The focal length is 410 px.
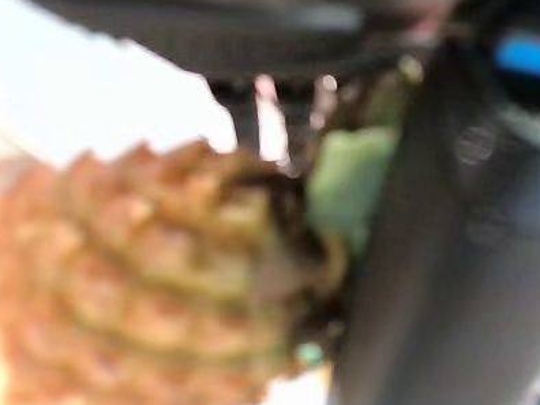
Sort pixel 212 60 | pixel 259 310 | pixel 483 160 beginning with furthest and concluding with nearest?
pixel 259 310 → pixel 212 60 → pixel 483 160

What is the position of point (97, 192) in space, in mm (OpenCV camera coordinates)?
(-38, -2, 99)

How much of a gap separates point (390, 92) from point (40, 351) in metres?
0.10

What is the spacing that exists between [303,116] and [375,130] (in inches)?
1.11

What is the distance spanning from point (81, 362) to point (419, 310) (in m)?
0.08

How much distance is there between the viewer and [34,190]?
10.9 centimetres

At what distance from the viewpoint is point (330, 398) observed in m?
0.08

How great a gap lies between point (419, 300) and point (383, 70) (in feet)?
0.12

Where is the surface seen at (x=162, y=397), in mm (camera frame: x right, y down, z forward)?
(-24, 44, 98)

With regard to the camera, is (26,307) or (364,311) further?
(26,307)

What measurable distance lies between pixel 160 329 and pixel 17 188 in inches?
2.19

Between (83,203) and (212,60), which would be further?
(83,203)

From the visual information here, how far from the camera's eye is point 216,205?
9.1 centimetres

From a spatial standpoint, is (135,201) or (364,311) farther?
(135,201)

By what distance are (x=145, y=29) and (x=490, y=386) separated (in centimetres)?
7.2

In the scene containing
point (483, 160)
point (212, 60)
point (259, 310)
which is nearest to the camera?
point (483, 160)

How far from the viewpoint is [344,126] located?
8.2 cm

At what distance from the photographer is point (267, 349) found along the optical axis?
0.297 ft

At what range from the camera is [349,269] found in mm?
88

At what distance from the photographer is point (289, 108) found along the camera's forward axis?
0.10 meters

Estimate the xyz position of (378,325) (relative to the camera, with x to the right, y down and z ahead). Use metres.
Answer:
(0.017, 0.020, 0.065)

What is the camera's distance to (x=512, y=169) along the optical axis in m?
0.04

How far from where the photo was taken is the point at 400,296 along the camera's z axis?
6.0 centimetres
